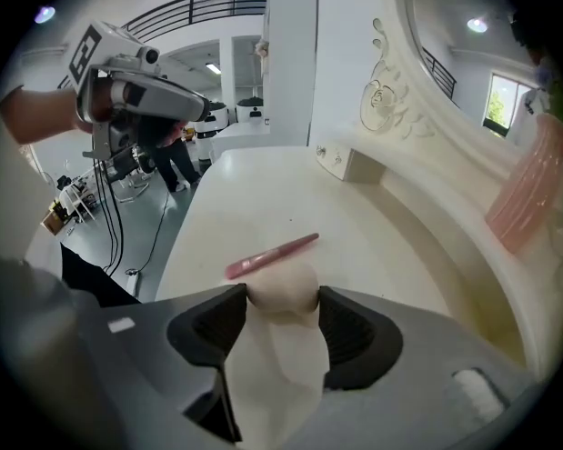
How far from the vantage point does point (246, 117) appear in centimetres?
154.2

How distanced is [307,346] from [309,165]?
356mm

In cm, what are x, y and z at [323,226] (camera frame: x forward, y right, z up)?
(18.1, 5.6, -0.3)

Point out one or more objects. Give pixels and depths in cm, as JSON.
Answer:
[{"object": "cream egg-shaped makeup sponge", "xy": [282, 287], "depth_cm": 9.1}, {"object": "slim pink makeup stick", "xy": [271, 256], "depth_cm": 14.2}]

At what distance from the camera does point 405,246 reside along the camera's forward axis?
0.506 ft

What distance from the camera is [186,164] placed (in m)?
1.130

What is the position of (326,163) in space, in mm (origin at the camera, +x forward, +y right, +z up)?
(311, 110, 152)

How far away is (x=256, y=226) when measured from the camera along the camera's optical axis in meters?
0.179

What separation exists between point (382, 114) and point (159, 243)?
141.1 centimetres

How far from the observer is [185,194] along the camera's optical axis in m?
1.294

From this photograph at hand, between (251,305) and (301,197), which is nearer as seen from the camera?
(251,305)

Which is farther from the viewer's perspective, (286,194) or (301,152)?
(301,152)

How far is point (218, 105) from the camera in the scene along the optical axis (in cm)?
137.6

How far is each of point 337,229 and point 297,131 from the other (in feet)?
2.591

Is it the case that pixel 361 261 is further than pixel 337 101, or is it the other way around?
pixel 337 101

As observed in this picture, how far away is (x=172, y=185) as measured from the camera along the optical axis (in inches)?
46.64

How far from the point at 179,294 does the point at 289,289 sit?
4.43 inches

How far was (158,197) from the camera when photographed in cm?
124.8
